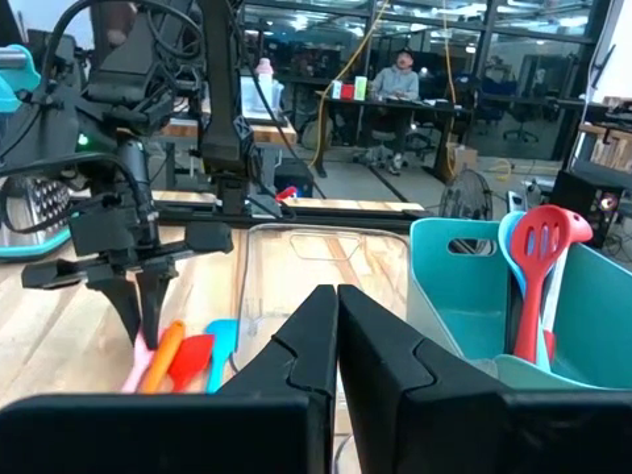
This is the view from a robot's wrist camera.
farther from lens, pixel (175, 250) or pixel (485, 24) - pixel (485, 24)
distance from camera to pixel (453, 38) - 407.5 cm
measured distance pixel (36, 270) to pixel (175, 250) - 12.5 cm
